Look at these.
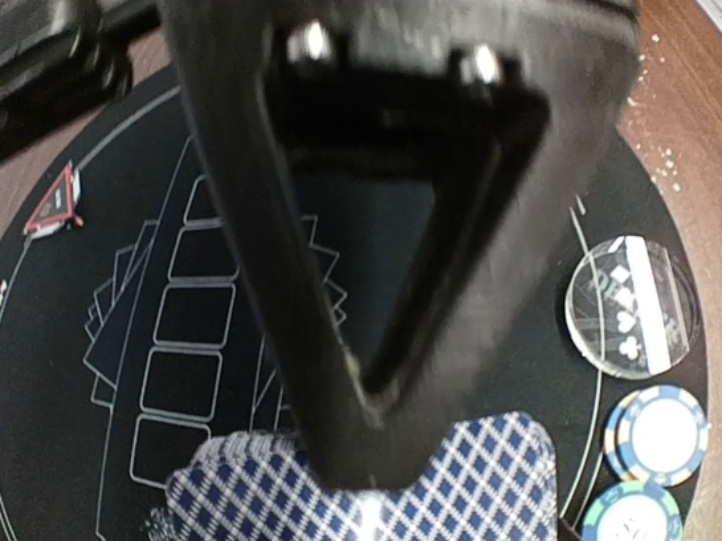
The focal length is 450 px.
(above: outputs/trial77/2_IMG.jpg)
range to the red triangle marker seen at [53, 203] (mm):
278
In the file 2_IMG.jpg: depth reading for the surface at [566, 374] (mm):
161
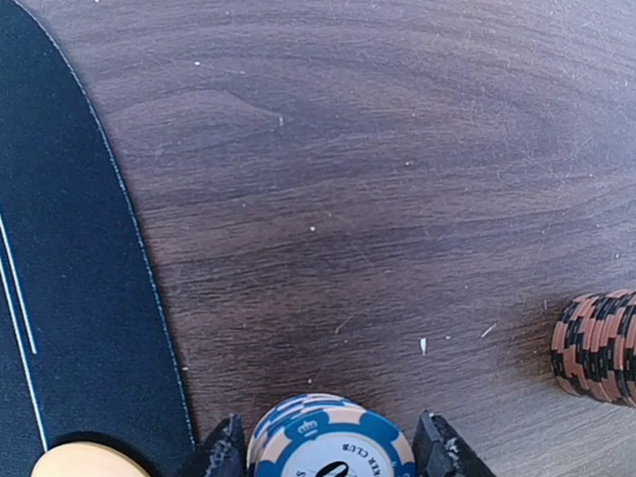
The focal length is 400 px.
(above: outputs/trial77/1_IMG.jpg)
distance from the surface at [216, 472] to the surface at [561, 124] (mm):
170
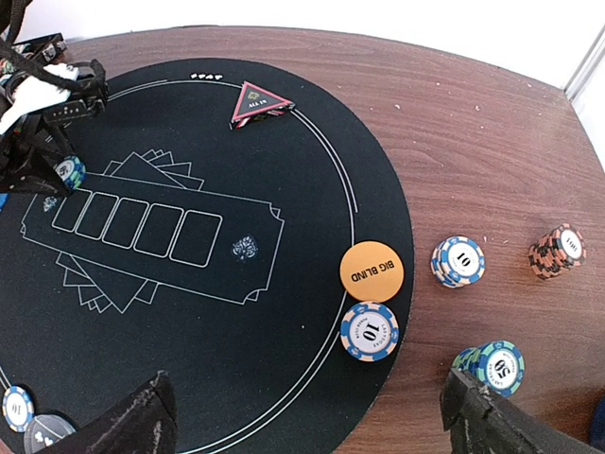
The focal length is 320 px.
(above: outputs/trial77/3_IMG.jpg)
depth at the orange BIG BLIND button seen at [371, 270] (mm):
234
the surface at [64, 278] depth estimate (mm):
222
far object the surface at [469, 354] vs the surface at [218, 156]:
surface at [218, 156]
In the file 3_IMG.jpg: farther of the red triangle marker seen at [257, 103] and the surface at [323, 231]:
red triangle marker seen at [257, 103]
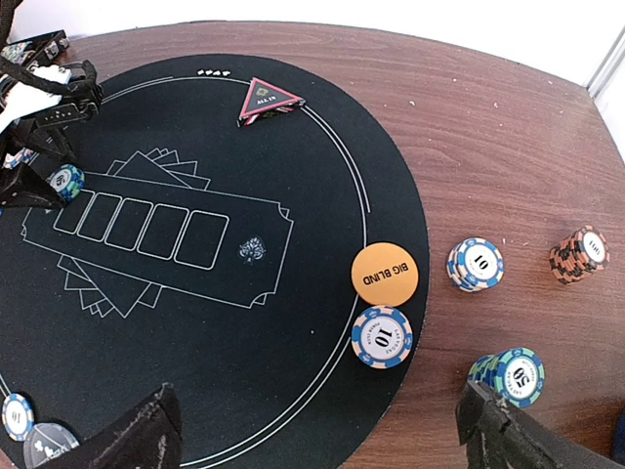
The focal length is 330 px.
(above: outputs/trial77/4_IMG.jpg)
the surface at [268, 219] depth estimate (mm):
253
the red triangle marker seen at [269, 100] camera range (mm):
303
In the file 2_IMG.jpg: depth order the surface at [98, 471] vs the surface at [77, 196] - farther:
surface at [77, 196]
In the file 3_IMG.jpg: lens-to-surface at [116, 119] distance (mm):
310
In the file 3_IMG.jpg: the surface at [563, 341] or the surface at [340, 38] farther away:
surface at [340, 38]
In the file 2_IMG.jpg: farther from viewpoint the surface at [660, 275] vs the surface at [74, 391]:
surface at [74, 391]
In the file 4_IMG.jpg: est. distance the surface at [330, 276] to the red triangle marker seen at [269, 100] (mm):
183
